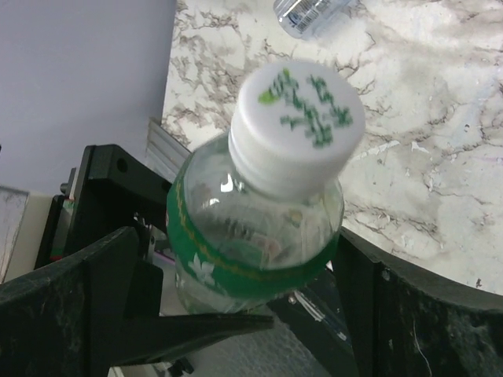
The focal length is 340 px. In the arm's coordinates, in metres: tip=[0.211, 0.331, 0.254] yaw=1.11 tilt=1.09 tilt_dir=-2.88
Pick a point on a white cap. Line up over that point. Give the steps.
White cap: at (300, 126)
Where the gripper would land: (450, 184)
Offset right in the picture ≈ 0.065 m, after correcting for the viewing angle (in raw pixels, the point is left of the landing spot)
Offset up in the picture ≈ 0.043 m
Picture right, in the arm's axes = (cos(yaw), sin(yaw)) = (cos(1.11), sin(1.11)) = (0.445, 0.896)
Picture up, in the arm's axes = (-sin(yaw), cos(yaw)) = (-0.896, 0.445)
Move = offset right × picture right + offset up × picture up = 0.065 × (0.445, 0.896) + 0.043 × (-0.896, 0.445) = (-0.010, 0.077) m
New position = tip + move = (0.211, 0.331) + (-0.010, 0.077) = (0.201, 0.408) m
Length of the move = √((-0.010)² + 0.077²) = 0.078 m
Lined up before moving (within 0.02 m)? 0.078 ≥ 0.02, so no
